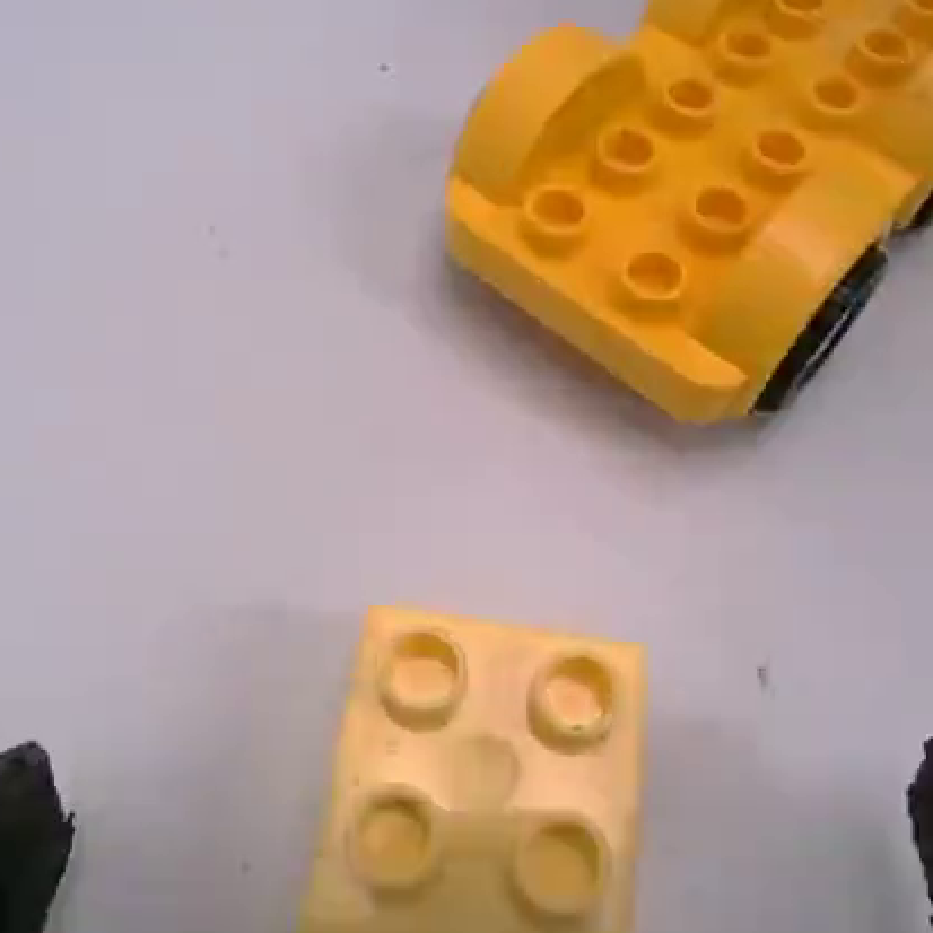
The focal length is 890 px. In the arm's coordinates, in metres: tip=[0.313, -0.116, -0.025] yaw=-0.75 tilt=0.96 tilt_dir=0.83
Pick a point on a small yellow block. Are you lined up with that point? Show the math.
Small yellow block: pixel (480, 825)
Where the gripper would land if lowered vertically: (491, 789)
Offset right in the image ≈ -0.002 m
Offset up in the image ≈ -0.004 m
Image right, in the arm's axes = (cos(yaw), sin(yaw)) = (cos(-0.75), sin(-0.75)) = (0.732, -0.682)
Image up, in the arm's axes = (-sin(yaw), cos(yaw)) = (0.682, 0.732)
Move = offset right · image right + offset up · image up = -0.002 · (0.732, -0.682) + (-0.004) · (0.682, 0.732) = (-0.004, -0.002) m
Target = tip + move = (0.313, -0.116) + (-0.004, -0.002) = (0.309, -0.118) m
Distance to move = √((-0.004)² + (-0.002)²) = 0.004 m
Lined up (within 0.02 m)? 0.004 < 0.02, so yes
